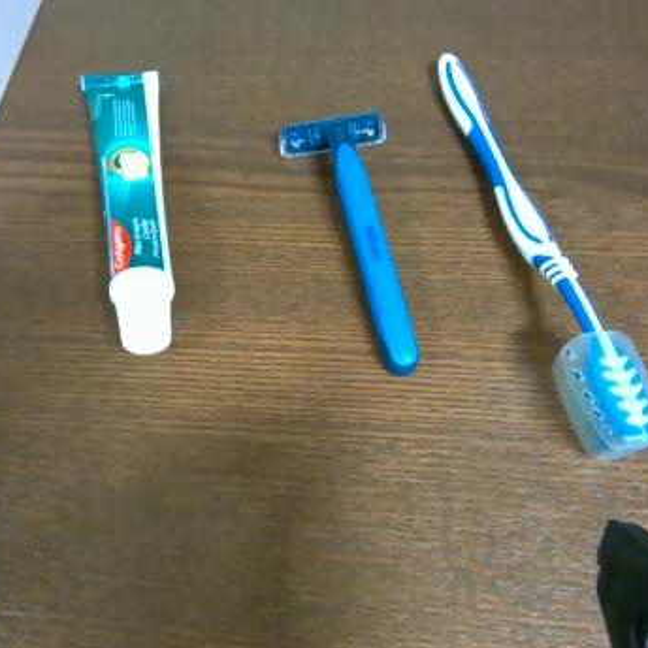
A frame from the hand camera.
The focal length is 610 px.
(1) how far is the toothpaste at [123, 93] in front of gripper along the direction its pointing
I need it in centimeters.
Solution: Still 21.1 centimeters.
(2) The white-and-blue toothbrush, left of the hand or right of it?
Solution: My answer: right.
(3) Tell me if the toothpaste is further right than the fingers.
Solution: No
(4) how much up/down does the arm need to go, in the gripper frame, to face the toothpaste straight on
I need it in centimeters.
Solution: Should be 5.8 centimeters up.
